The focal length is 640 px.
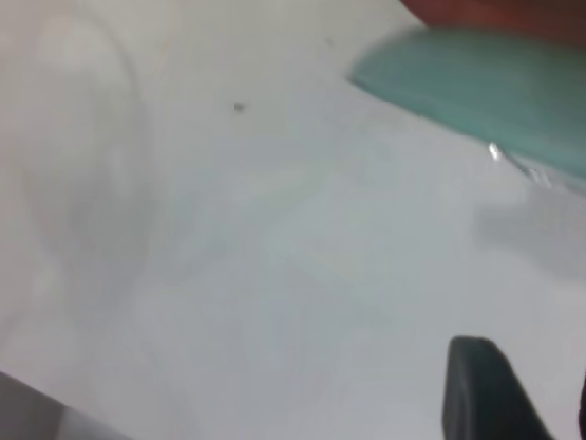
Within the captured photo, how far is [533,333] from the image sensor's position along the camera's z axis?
0.351 metres

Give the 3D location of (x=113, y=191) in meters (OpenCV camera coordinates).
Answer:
(-0.121, -0.019, 0.433)

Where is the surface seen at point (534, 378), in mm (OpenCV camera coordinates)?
(131, 86, 354)

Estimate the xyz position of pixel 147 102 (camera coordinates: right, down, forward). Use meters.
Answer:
(-0.095, -0.077, 0.417)

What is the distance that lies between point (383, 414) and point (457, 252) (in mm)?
108

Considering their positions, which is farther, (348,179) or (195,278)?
(195,278)

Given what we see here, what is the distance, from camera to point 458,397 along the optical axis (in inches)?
4.51

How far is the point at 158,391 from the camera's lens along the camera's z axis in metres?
0.438

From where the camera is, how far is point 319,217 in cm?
38.5

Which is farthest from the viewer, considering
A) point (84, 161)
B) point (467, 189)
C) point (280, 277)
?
point (84, 161)

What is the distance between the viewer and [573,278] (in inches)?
13.44

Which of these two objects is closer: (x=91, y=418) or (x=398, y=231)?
(x=398, y=231)

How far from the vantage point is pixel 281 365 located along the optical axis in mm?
404

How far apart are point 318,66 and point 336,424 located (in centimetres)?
21.7

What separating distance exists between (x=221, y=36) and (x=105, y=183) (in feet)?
0.418

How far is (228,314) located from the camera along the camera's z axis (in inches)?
16.25

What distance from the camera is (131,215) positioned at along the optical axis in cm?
43.0

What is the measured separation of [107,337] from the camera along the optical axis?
448mm

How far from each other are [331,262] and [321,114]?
8.8 centimetres

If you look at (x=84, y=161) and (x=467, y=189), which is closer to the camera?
(x=467, y=189)

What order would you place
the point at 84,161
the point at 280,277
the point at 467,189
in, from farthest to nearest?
the point at 84,161 > the point at 280,277 > the point at 467,189

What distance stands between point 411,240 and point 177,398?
7.59 inches

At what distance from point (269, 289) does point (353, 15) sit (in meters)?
0.170
